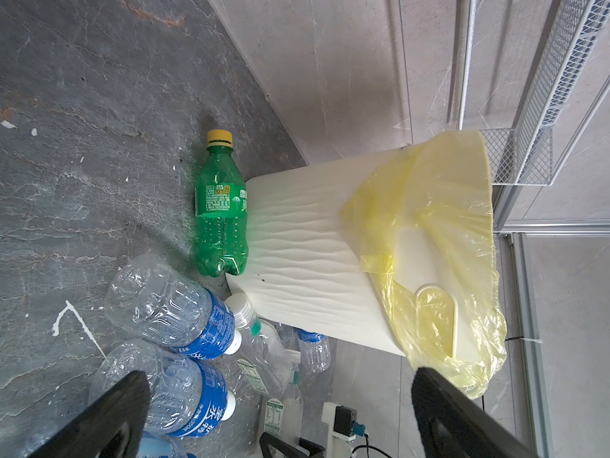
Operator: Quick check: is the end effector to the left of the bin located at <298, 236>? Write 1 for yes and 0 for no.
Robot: 1
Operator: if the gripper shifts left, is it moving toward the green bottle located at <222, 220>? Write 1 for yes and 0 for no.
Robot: 1
